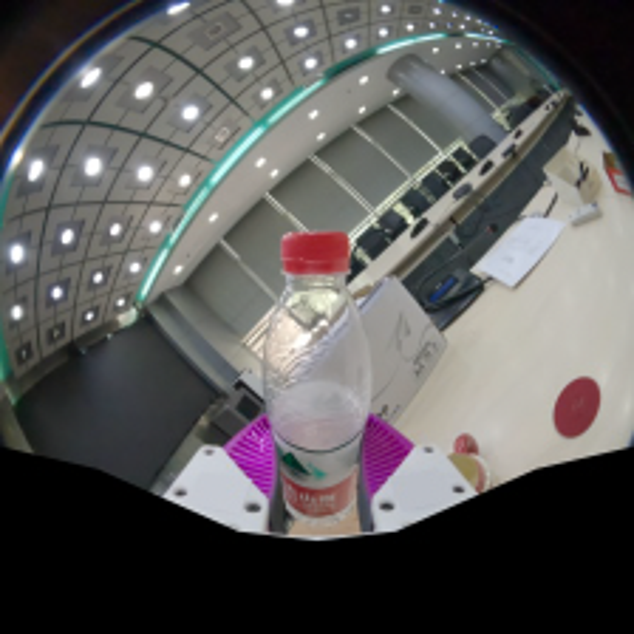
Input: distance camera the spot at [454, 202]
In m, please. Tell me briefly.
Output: Approximately 1.62 m.
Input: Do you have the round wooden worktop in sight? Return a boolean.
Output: false
